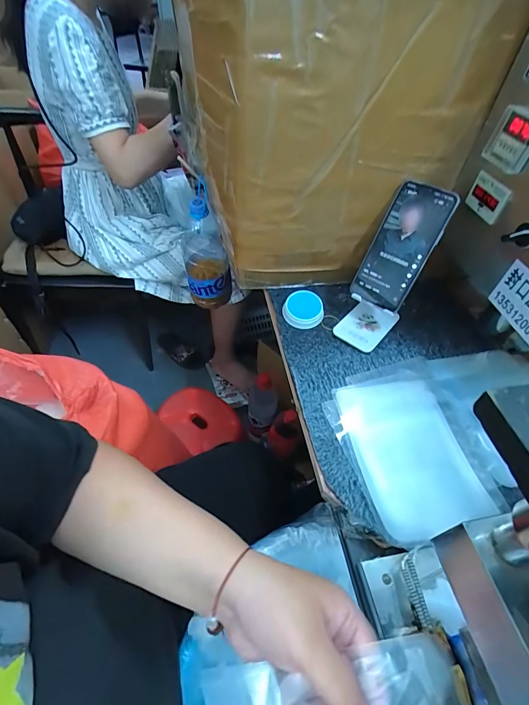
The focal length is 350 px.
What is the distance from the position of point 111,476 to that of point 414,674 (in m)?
0.289

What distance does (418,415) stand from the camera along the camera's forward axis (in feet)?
1.436

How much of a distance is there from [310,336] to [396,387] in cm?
14.2

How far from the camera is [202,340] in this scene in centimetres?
136.5

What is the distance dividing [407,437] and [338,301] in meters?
0.251

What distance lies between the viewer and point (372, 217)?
498 millimetres

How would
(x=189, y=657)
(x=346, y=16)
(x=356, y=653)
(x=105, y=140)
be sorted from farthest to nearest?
(x=105, y=140), (x=189, y=657), (x=346, y=16), (x=356, y=653)

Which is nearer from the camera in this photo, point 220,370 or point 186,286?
point 186,286

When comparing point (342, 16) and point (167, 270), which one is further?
point (167, 270)

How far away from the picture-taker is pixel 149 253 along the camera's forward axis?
0.953m

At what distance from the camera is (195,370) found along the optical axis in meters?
1.325

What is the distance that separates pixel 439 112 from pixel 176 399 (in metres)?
0.904

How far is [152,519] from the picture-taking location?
0.306 metres

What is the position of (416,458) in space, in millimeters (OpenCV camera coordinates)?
(175, 122, 399)

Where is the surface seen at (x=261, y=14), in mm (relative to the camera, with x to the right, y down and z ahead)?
(-3, -356, 364)

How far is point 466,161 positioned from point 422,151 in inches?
2.57

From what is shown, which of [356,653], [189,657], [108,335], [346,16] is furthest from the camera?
[108,335]

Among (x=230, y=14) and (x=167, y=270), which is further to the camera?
(x=167, y=270)

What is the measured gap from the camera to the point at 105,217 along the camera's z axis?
91.7 cm

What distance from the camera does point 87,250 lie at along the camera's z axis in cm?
94.4

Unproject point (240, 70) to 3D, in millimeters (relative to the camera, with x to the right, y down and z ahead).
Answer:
(-28, -322, 395)

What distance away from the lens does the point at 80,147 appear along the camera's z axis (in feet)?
2.740

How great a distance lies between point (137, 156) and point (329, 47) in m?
0.546
